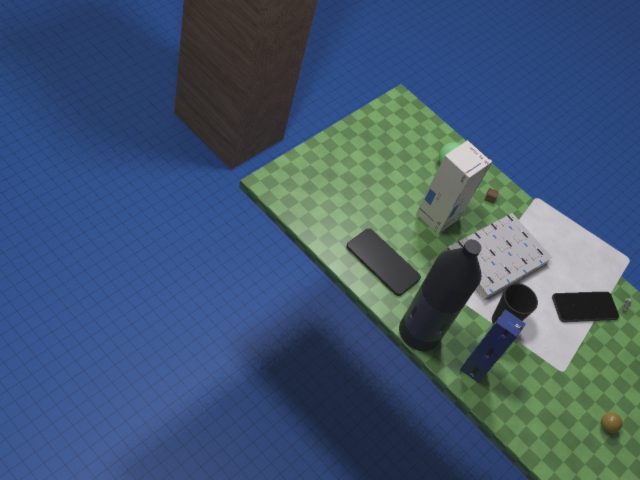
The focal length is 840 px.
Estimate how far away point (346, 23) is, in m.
3.50
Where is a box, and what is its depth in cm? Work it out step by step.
Position in the image: (492, 346)
Edge pixels: (483, 339), (502, 353)
Span in pixels = √((502 − 483)² + (353 − 339)²) = 24 px
Physical span ≈ 4.3 cm
Depth = focal length × physical span ÷ span in pixels = 840 × 4.3 ÷ 24 = 150.5 cm
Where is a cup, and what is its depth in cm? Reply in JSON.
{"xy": [516, 300], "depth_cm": 172.3}
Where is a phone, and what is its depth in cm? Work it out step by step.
Position in the image: (383, 261)
Edge pixels: (357, 236), (410, 287)
Span in pixels = √((410 − 357)² + (287 − 236)²) = 74 px
Physical span ≈ 15.7 cm
Depth = focal length × physical span ÷ span in pixels = 840 × 15.7 ÷ 74 = 178.2 cm
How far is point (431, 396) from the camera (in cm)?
260.4
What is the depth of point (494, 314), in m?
1.72
